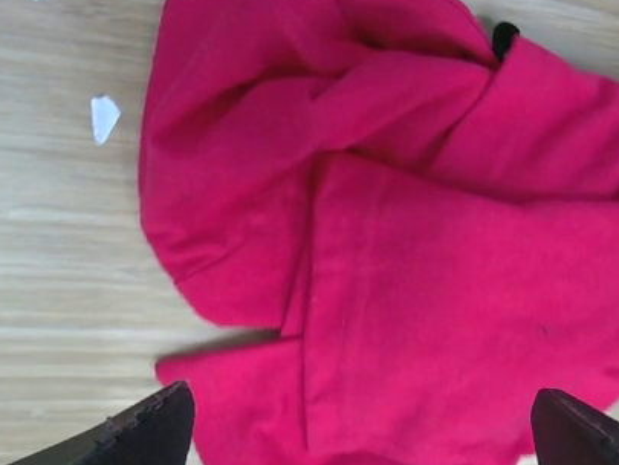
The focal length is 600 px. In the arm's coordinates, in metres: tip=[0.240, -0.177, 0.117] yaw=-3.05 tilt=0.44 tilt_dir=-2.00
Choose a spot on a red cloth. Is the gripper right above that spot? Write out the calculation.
Red cloth: at (462, 231)
Spot straight below the gripper: (313, 261)
Gap right in the image ≈ 0.050 m
Gap up in the image ≈ 0.016 m
Image right, in the arm's axes = (cos(yaw), sin(yaw)) = (cos(-3.05), sin(-3.05)) = (-0.996, -0.091)
Image up, in the arm's axes = (-sin(yaw), cos(yaw)) = (0.091, -0.996)
Move = gap right × image right + gap up × image up = 0.050 × (-0.996, -0.091) + 0.016 × (0.091, -0.996) = (-0.048, -0.020) m
New position = tip + move = (0.240, -0.177) + (-0.048, -0.020) = (0.192, -0.197) m
Length of the move = √((-0.048)² + (-0.020)²) = 0.052 m
Lined up (within 0.02 m)? 0.052 ≥ 0.02, so no
